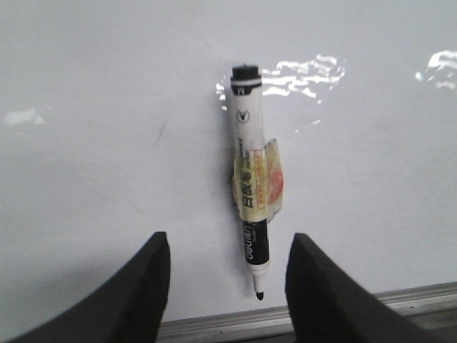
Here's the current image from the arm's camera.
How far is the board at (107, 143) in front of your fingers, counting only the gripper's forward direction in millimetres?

90

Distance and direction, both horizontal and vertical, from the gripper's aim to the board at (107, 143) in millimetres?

left by 66 / up by 10

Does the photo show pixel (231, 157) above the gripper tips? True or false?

true

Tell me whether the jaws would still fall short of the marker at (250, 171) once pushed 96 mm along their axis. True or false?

false

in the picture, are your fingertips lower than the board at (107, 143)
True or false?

true

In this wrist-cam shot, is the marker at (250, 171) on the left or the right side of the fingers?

right

